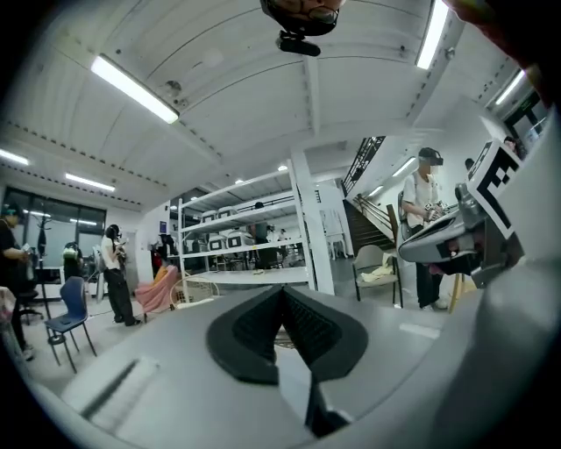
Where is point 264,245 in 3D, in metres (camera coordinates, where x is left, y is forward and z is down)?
(0.183, 1.513, 0.301)

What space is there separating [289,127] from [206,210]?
2194 mm

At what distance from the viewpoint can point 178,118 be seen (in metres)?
1.338

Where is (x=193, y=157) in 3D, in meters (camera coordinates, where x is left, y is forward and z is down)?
(1.766, 2.244, -1.288)

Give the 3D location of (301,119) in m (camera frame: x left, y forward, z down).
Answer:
(-0.377, 1.899, -1.719)

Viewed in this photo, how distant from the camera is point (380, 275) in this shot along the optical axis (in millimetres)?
1145

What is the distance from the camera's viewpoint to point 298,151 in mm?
2114

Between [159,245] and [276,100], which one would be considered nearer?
[276,100]

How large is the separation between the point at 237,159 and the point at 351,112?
7.602 feet

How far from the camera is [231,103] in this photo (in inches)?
54.86

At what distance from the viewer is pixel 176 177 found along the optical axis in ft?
8.769

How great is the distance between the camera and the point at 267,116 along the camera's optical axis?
5.729 feet

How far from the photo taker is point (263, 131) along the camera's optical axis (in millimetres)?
2058

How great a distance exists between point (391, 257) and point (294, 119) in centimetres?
245.9

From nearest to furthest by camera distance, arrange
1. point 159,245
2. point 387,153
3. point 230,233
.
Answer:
point 230,233, point 387,153, point 159,245

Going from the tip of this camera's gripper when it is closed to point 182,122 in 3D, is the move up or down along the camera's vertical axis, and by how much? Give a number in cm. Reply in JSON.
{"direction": "up", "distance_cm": 153.6}

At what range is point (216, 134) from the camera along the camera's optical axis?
1883mm

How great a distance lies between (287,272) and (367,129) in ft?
9.398

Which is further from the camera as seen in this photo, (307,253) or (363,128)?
(363,128)

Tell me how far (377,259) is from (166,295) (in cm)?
295.2

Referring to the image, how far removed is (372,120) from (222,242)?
350.0cm

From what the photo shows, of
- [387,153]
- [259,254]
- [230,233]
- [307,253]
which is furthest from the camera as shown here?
[387,153]

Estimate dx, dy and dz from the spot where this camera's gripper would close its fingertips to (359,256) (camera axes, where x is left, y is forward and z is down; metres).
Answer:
(-1.018, 1.390, 0.411)

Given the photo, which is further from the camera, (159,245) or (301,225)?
(159,245)

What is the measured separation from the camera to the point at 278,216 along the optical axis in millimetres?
2036

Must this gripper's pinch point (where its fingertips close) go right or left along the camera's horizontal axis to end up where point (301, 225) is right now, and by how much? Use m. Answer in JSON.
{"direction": "right", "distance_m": 0.234}

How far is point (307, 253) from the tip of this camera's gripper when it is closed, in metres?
1.317
